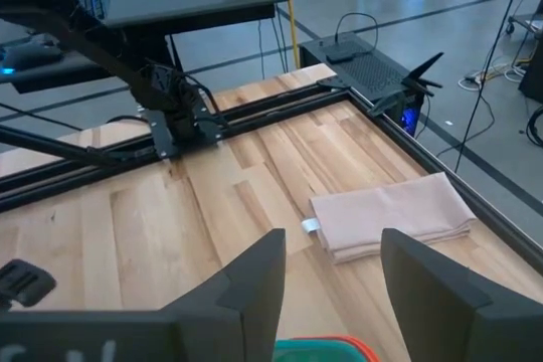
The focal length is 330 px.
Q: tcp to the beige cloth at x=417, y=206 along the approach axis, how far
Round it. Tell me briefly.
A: 0.38 m forward.
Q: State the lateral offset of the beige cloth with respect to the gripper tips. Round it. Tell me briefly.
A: Approximately 0.16 m to the right.
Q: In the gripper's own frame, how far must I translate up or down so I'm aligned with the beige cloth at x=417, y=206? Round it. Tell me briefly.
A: Move the gripper 0.16 m down.
